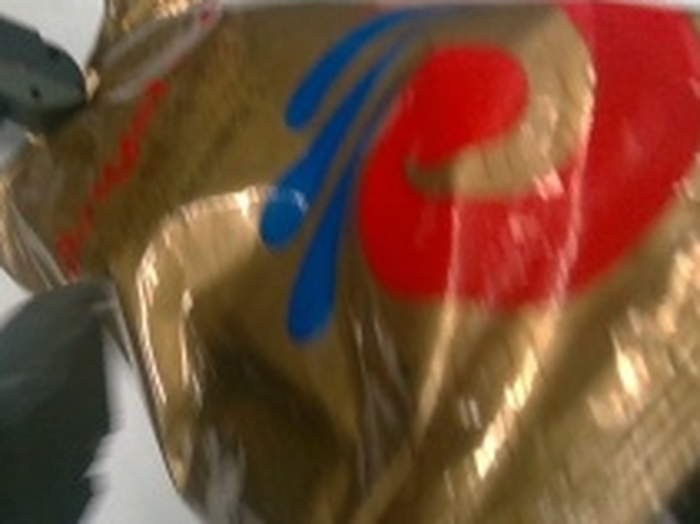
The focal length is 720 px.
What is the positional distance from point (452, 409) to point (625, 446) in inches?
0.59

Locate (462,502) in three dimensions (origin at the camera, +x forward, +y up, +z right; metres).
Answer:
(0.064, -0.021, 0.010)

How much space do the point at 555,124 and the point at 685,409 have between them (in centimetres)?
2.9

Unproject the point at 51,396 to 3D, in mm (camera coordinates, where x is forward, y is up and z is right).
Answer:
(72, -14, -31)

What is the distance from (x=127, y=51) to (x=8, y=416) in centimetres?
12.7

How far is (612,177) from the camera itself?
2.73 inches

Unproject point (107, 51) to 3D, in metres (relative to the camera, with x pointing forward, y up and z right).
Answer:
(0.183, 0.054, -0.062)

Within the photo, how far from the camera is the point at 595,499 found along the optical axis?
63 millimetres

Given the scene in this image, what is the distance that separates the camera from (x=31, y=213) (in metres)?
0.157

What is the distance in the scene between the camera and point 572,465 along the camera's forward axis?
0.064 m

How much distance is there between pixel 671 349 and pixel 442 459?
2.2 cm

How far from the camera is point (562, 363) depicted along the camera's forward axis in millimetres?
66

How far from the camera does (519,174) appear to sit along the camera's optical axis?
71 millimetres

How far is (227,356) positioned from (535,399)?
40 millimetres

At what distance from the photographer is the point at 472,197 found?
0.232 feet

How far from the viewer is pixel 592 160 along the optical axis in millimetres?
70

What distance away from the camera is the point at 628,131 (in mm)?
70
